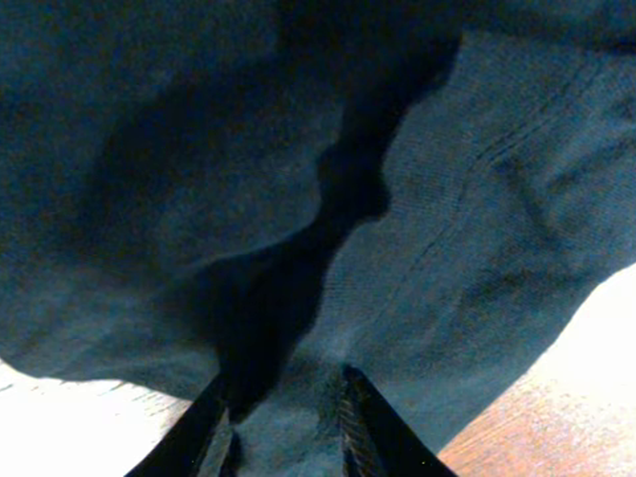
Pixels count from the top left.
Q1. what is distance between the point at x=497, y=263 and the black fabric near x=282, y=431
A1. 6.8 cm

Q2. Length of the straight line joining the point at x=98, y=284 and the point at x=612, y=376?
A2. 16.1 cm

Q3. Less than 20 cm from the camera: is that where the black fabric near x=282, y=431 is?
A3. yep

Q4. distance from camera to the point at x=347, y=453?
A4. 8.8 cm

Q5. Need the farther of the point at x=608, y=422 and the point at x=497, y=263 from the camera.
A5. the point at x=608, y=422

